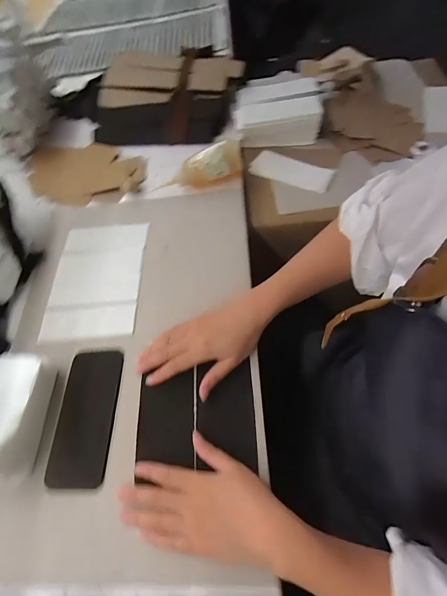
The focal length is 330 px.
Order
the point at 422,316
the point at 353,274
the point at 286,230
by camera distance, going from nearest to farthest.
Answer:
1. the point at 422,316
2. the point at 353,274
3. the point at 286,230

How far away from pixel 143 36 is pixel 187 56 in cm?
54.3

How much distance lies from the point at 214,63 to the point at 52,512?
78.4cm

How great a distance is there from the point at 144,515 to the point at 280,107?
0.667m

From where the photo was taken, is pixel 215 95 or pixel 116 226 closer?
pixel 116 226

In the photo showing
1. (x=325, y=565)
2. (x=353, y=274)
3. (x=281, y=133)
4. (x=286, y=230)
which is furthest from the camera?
(x=281, y=133)

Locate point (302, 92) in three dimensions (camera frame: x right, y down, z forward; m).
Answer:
(0.155, -0.403, 0.649)

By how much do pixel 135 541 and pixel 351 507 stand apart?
26.8 centimetres

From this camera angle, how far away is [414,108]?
3.244 feet

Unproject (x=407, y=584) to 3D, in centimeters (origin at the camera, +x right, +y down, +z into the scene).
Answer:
(15.6, 24.4, 28.5)

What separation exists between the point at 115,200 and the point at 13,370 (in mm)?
336

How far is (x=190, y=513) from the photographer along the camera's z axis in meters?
0.341

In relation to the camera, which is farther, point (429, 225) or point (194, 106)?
point (194, 106)

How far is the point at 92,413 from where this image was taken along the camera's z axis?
0.433 meters

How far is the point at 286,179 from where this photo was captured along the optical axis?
611 millimetres

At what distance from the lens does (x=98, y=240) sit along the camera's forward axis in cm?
56.3

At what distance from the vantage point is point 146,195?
59.6 cm

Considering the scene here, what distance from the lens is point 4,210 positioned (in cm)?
51.4

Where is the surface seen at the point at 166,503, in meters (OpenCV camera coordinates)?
(-0.061, 0.218, 0.352)

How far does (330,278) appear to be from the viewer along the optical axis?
18.15 inches

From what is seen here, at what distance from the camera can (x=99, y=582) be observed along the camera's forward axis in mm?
338

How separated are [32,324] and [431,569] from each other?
1.812ft

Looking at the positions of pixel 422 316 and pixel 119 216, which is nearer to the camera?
pixel 422 316
